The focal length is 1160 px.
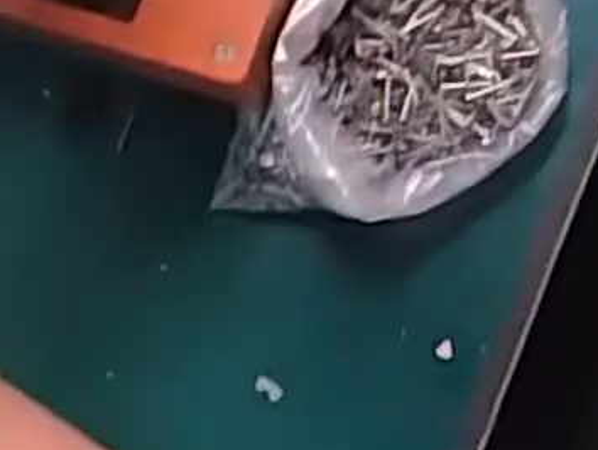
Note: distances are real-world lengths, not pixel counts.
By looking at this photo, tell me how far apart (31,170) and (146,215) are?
0.047m

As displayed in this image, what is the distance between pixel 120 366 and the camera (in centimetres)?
45.2

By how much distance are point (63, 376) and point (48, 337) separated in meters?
0.016

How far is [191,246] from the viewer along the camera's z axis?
458mm

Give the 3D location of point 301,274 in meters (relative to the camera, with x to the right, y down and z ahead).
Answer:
(0.001, 0.019, 0.450)

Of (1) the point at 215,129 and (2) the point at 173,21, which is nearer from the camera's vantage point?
(2) the point at 173,21

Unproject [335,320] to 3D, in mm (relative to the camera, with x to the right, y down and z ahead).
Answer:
(14, 36, 447)

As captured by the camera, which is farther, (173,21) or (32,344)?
(32,344)

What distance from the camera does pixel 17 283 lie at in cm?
45.8

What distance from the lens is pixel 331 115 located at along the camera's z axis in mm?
422

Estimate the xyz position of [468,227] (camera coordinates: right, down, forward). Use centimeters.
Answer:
(6.5, 0.1, 44.6)

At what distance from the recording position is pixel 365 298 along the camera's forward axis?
0.447 meters

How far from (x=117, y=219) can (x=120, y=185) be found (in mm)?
13

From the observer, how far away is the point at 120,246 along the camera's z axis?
45.9 centimetres

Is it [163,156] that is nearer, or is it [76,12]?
[76,12]

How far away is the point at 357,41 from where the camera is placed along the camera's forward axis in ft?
1.412

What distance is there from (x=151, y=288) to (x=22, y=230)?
0.053 meters

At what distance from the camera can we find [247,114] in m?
0.436

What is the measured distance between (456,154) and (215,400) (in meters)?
0.128

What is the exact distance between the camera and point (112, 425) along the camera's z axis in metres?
0.446

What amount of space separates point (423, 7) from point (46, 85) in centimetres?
14.8
